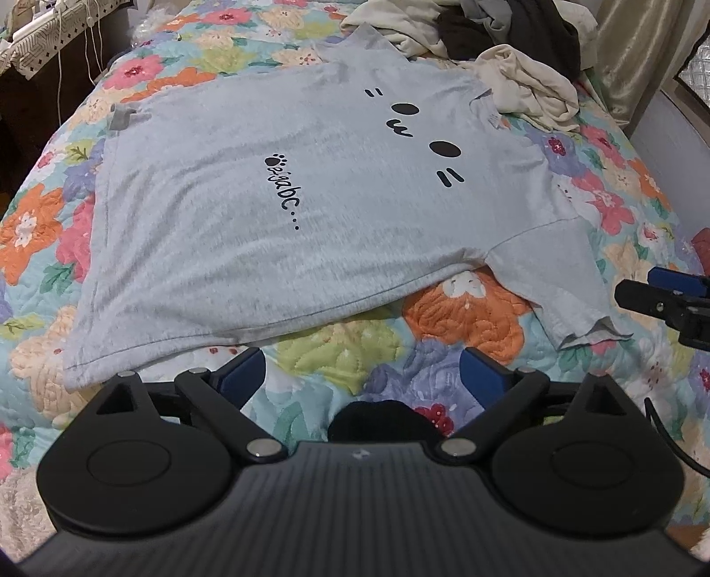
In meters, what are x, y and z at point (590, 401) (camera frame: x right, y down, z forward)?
(0.062, 0.033, 0.070)

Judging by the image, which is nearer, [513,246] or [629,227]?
[513,246]

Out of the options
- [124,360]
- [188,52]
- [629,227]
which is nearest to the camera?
[124,360]

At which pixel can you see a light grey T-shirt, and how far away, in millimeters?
(275,212), 360 millimeters

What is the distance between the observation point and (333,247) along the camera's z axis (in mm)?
341

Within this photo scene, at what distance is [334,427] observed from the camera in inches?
10.19

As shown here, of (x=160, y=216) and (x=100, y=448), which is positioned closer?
(x=100, y=448)

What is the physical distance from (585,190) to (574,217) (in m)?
0.127

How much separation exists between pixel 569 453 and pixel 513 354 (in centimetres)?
28.3

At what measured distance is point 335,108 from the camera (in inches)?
19.59

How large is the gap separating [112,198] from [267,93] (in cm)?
31.4

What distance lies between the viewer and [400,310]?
32.1cm

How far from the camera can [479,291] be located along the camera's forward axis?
13.03 inches

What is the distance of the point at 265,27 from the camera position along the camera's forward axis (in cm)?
68.5

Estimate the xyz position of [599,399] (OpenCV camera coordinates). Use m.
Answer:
(0.068, 0.035, 0.072)

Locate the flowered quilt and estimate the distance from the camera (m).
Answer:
[466, 315], 0.320 m

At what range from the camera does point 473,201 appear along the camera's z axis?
412mm

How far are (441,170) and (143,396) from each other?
441 mm

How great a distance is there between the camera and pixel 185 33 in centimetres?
63.2
